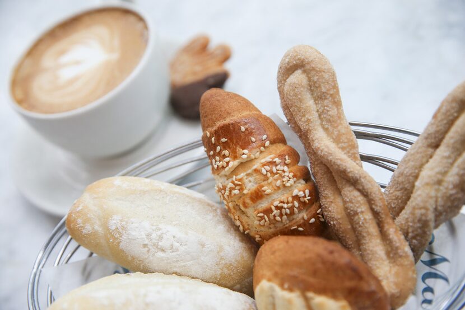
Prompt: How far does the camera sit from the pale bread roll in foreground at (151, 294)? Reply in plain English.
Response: About 31.3 centimetres.

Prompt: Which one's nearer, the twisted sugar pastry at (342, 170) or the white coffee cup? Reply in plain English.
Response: I'd say the twisted sugar pastry.

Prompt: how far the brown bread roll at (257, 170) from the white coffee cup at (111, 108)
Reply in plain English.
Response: ~14.7 centimetres

